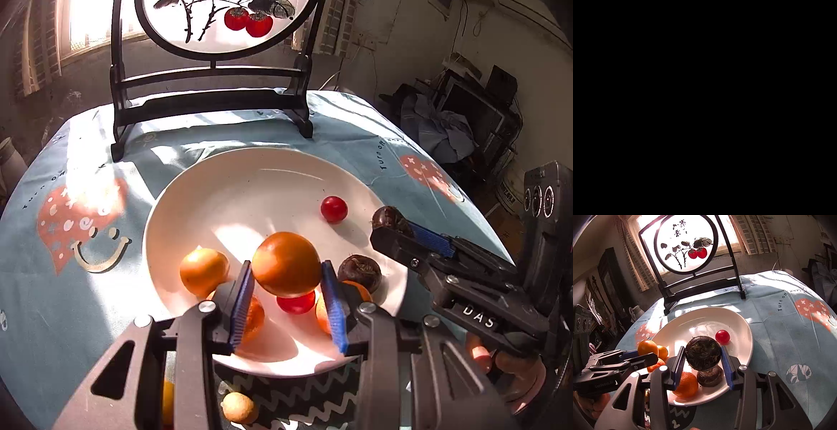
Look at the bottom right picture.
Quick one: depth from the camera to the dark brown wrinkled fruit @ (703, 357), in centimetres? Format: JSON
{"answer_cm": 10.3}

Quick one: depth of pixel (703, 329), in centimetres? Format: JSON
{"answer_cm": 26.5}

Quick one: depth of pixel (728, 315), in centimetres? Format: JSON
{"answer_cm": 24.4}

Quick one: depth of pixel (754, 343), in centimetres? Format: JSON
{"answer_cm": 18.1}

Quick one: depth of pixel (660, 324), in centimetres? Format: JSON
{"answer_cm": 37.7}

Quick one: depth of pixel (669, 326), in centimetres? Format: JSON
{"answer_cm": 29.9}

